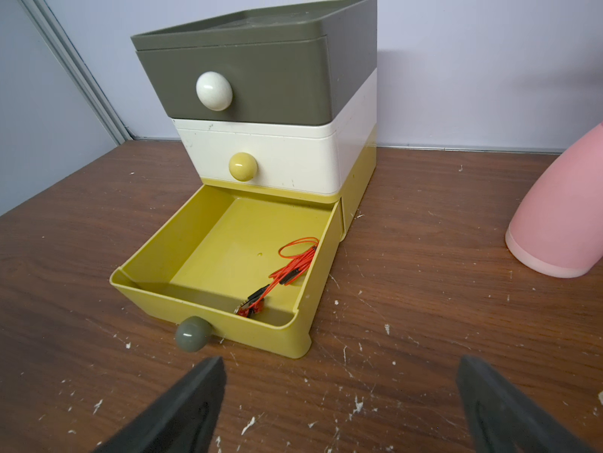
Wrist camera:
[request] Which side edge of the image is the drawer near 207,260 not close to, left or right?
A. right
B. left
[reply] A.
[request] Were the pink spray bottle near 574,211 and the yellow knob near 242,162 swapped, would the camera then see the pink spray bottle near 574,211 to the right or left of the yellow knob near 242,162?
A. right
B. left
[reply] B.
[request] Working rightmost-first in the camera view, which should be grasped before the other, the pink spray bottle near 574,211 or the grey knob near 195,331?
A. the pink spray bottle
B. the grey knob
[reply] A.
